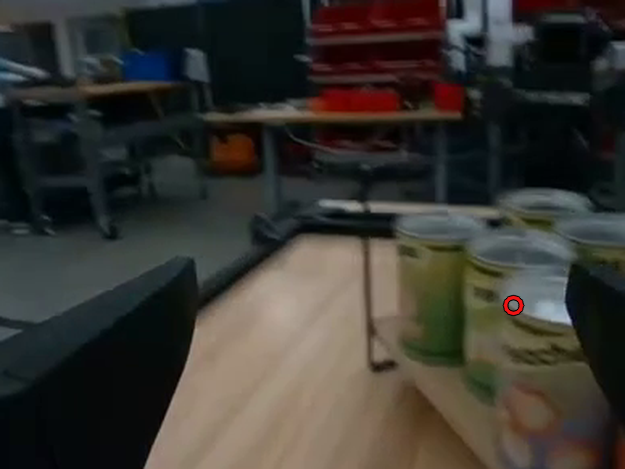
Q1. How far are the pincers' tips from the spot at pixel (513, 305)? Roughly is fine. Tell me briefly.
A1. Estimated at 7 in.

